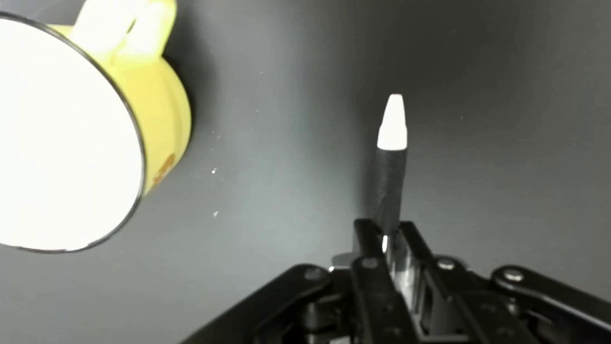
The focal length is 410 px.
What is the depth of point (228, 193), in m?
0.258
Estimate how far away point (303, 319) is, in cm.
11.7
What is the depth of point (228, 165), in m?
0.251
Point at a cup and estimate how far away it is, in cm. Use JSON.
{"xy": [74, 108], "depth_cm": 15.3}
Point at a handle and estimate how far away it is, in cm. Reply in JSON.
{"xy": [123, 26], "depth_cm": 15.7}
